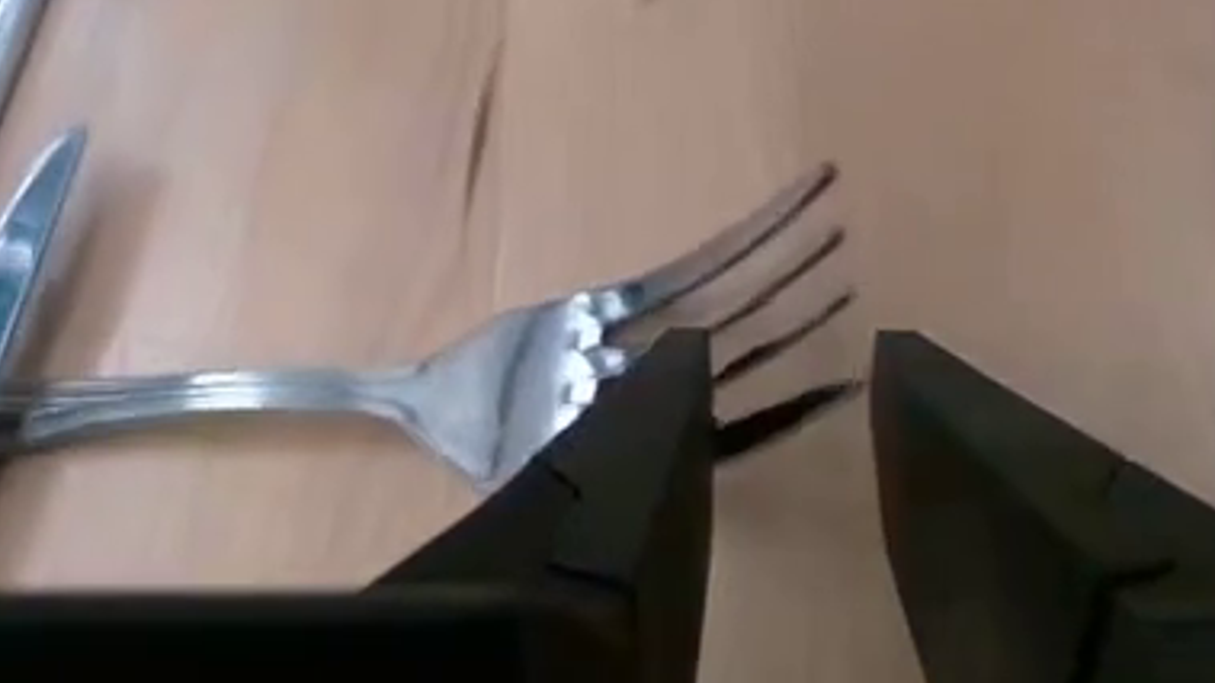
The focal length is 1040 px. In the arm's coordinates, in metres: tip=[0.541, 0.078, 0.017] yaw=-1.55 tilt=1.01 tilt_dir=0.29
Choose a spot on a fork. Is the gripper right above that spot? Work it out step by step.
Fork: at (280, 399)
Spot straight below the gripper: (835, 429)
Gap right in the image ~ -0.082 m
Gap up in the image ~ 0.015 m
Image right, in the arm's axes = (cos(yaw), sin(yaw)) = (cos(-1.55), sin(-1.55)) = (0.021, -1.000)
Image up, in the arm's axes = (-sin(yaw), cos(yaw)) = (1.000, 0.021)
Move = gap right * image right + gap up * image up = -0.082 * (0.021, -1.000) + 0.015 * (1.000, 0.021) = (0.013, 0.082) m
Goal = tip + move = (0.541, 0.078) + (0.013, 0.082) = (0.554, 0.160) m
Length of the move = sqrt(0.013**2 + 0.082**2) = 0.083 m
Lined up (within 0.02 m)? 0.083 >= 0.02, so no
